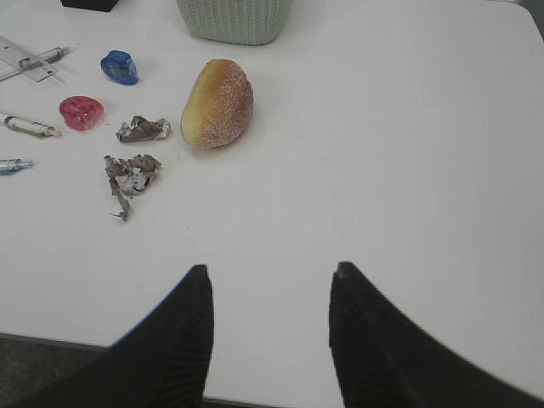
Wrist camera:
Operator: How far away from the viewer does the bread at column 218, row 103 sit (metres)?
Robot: 0.403 metres
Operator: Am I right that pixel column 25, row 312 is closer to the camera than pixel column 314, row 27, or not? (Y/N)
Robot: Y
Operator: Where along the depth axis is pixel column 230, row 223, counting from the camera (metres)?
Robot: 0.386 metres
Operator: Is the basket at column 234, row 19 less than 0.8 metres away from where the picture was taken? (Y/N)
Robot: Y
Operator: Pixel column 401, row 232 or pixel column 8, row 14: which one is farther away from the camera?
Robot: Pixel column 8, row 14
